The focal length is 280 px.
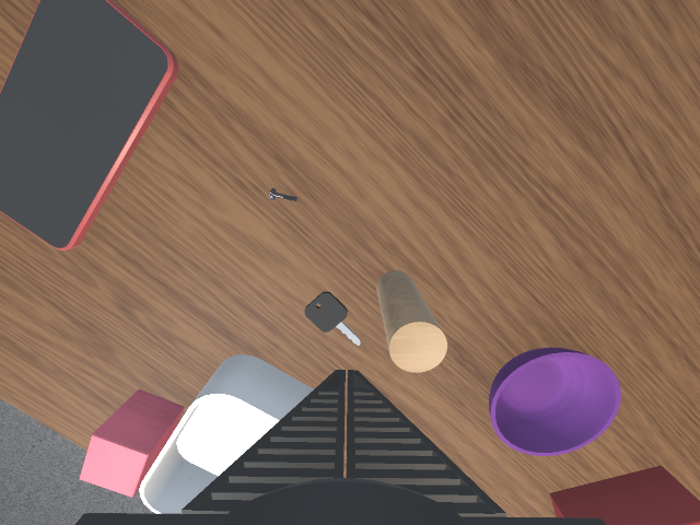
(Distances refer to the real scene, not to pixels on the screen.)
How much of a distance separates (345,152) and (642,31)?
0.177 metres

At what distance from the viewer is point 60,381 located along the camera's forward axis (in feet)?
0.744

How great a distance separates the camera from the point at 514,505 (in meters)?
0.256

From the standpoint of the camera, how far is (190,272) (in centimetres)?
19.9

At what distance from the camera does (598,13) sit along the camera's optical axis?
15.4 cm

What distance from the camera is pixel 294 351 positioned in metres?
0.216

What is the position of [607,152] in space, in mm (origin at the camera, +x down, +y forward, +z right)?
(-68, 173, 159)

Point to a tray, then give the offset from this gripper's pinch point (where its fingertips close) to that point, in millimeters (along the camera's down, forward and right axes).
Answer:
(219,430), offset (91, 125, -107)

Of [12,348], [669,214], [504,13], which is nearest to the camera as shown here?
[504,13]

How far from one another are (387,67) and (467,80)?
47 millimetres

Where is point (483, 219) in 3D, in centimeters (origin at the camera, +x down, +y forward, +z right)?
(-2.9, 18.6, 8.8)

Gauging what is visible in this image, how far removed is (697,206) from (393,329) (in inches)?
8.69

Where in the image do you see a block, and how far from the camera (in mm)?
(130, 442), 192 mm

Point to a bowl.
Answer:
[552,400]

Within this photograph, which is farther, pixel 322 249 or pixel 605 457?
pixel 605 457

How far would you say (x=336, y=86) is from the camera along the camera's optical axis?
16.6cm

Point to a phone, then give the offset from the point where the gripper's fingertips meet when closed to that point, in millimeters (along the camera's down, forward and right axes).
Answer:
(76, 114), offset (-136, 56, -159)

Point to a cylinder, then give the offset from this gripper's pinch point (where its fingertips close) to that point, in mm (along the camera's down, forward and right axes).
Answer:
(409, 324), offset (-22, 16, 28)

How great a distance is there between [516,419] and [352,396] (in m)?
0.194

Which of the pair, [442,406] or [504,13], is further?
[442,406]

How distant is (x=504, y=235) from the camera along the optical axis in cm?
18.8

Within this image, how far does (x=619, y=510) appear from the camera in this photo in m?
0.224

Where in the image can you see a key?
[329, 315]
